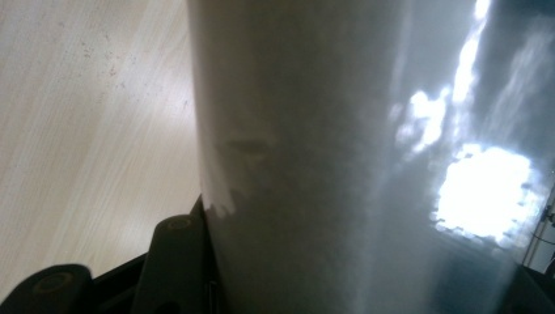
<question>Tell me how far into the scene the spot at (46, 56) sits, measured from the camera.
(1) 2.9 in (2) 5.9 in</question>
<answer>(2)</answer>
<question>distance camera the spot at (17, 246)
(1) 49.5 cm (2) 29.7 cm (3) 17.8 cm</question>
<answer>(3)</answer>
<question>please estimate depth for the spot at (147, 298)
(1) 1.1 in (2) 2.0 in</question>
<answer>(2)</answer>
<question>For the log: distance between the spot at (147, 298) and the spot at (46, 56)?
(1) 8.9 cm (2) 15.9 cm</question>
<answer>(2)</answer>
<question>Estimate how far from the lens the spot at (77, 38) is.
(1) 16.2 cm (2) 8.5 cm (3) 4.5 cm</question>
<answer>(1)</answer>
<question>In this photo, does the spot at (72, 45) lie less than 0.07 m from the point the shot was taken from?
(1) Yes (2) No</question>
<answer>(2)</answer>
